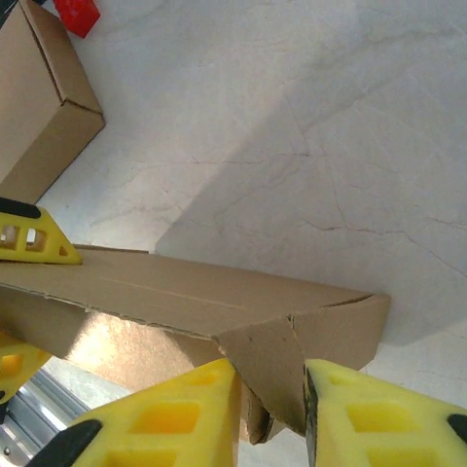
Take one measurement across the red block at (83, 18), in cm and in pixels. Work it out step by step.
Actual size ≈ 3.4 cm
Edge pixels: (60, 18), (97, 18)
Size in pixels = 97 - 60 = 37 px
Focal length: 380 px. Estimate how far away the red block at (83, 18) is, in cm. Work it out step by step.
Depth = focal length * actual size / size in pixels = 380 * 3.4 / 37 = 34.9 cm
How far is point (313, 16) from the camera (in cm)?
26.5
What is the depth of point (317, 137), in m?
0.261
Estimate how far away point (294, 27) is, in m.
0.273
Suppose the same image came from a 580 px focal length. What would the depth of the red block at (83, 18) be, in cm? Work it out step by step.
Depth = focal length * actual size / size in pixels = 580 * 3.4 / 37 = 53.3 cm
